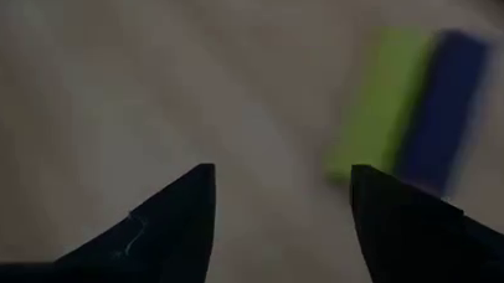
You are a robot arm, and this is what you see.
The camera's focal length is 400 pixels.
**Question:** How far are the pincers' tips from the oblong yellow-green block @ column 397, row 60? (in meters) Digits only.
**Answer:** 0.101

